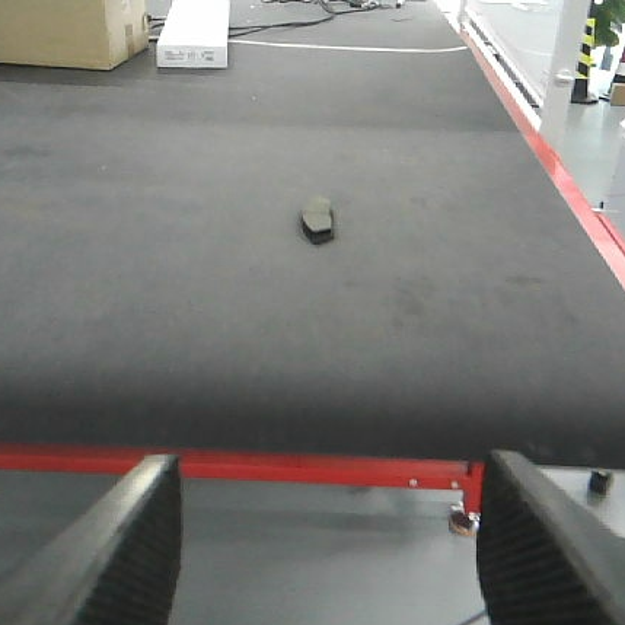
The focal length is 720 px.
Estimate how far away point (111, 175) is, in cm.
93.4
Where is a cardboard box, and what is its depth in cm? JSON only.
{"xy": [92, 35], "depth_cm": 137.4}
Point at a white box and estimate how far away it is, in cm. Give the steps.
Position in the image: (193, 40)
Edge pixels: (160, 34), (228, 34)
Span in the image = 228 - 160 = 68 px
Actual span ~ 13.7 cm
Depth = focal length * actual span / span in the image = 720 * 13.7 / 68 = 145.1 cm
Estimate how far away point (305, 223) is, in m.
0.81
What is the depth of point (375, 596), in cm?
129.2
